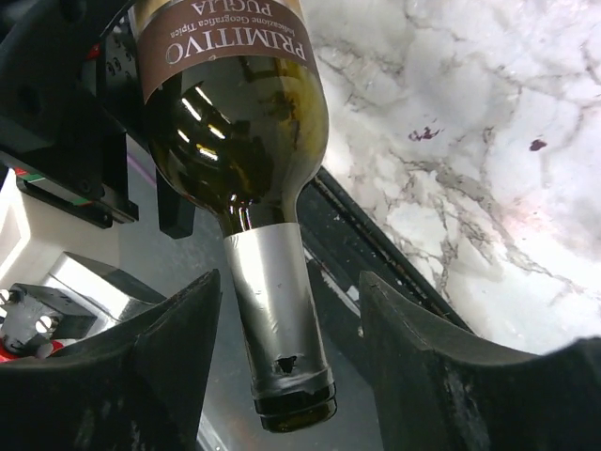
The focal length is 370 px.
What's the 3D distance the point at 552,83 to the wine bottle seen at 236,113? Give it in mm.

About 232 mm.

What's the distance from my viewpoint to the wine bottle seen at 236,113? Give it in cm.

About 12.2 cm.

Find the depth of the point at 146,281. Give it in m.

About 0.674 m.

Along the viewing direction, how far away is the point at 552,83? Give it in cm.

About 24.3 cm.

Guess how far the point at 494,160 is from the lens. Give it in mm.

About 277 mm.

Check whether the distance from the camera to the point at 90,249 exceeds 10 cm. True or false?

True.

